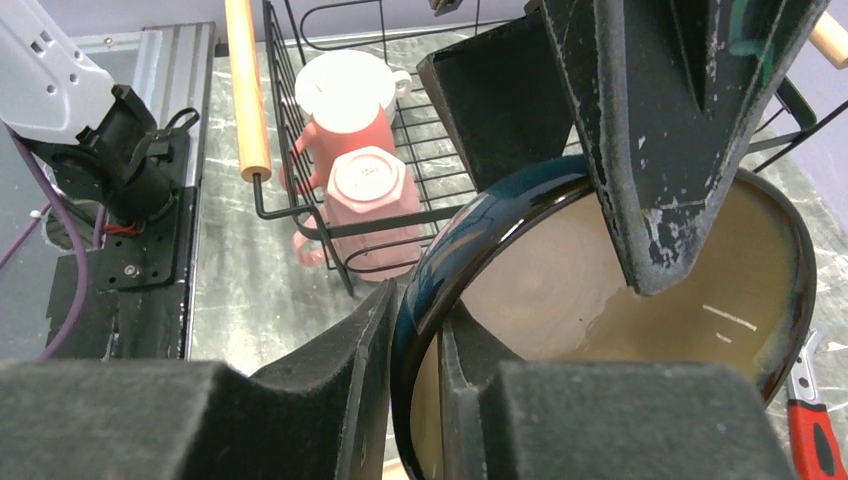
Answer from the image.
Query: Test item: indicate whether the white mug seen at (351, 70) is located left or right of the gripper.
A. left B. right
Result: A. left
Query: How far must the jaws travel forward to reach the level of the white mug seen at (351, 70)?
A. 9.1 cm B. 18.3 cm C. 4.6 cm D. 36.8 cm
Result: D. 36.8 cm
